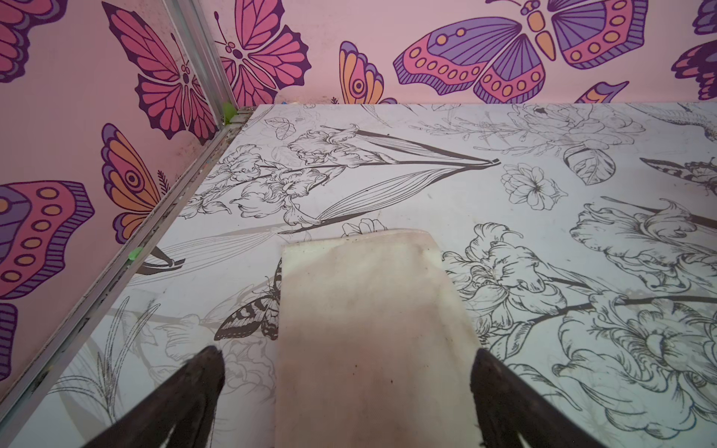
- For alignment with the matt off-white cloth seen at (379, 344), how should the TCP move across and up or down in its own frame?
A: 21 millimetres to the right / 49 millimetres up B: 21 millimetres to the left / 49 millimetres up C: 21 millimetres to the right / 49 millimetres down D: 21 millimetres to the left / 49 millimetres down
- C
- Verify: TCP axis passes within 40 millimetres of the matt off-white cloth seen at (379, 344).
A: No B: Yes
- A
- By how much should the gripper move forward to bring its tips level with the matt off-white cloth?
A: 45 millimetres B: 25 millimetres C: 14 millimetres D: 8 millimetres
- A
